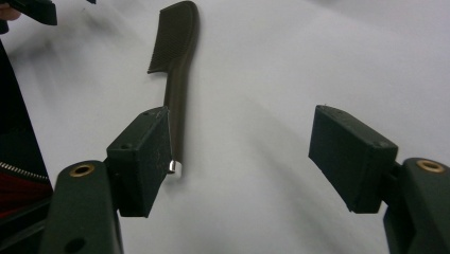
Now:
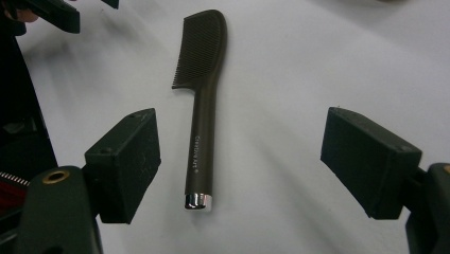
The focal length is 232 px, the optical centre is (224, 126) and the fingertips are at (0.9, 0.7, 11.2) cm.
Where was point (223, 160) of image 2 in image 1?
[195, 133]
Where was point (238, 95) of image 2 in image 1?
[208, 75]
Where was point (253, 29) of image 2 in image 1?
[223, 15]
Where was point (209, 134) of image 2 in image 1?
[180, 109]
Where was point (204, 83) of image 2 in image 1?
[176, 65]
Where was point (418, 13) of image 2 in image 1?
out of view
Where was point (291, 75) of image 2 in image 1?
[257, 54]
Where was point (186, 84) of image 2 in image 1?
[160, 68]
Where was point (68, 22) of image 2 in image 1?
[45, 15]
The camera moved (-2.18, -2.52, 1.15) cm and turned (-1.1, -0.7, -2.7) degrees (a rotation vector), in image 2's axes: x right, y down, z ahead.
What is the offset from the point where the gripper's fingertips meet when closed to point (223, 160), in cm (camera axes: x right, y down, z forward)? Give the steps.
In image 1: (195, 133)
Lens distortion: small
With the camera's turn undone = (195, 133) rotated by (1.1, 0.7, 2.7) degrees = (198, 127)
Disparity in y = 127 − 160 = -33 px
Pixels from centre = 127 − 126 = 1 px
Depth = (focal length × move down − pixels from centre × move ahead) / disparity = (232 × (-2.52) − 1 × 1.15) / (-33) = (-584.64 − 1.15) / (-33) = -585.79 / (-33) = 17.8 cm
Right of the camera = (x − centre x) × depth / focal length = (223 − 224) × 17.8 / 232 = -0.1 cm
Down from the camera = (y − centre y) × depth / focal length = (160 − 126) × 17.8 / 232 = 2.6 cm
From the fingertips = (right, down, depth) − fingertips = (-0.1, 2.6, 17.8) − (0.9, 0.7, 11.2) = (-1.0, 1.9, 6.6) cm
Between the fingers? no
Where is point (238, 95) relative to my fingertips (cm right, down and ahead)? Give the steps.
In image 1: (208, 75)
Lens distortion: small
With the camera's turn undone = (208, 75) rotated by (1.1, 0.7, 2.7) degrees = (213, 70)
Disparity in x = 213 − 238 = -25 px
Pixels from centre = 213 − 224 = -11 px
Depth = (focal length × move right − pixels from centre × move ahead) / disparity = (232 × (-2.18) − (-11) × 1.15) / (-25) = (-505.76 − (-12.65)) / (-25) = -493.11 / (-25) = 19.7 cm
Right of the camera = (x − centre x) × depth / focal length = (238 − 224) × 19.7 / 232 = 1.2 cm
Down from the camera = (y − centre y) × depth / focal length = (95 − 126) × 19.7 / 232 = -2.6 cm
From the fingertips = (right, down, depth) − fingertips = (1.2, -2.6, 19.7) − (0.9, 0.7, 11.2) = (0.3, -3.3, 8.5) cm
Between the fingers? no
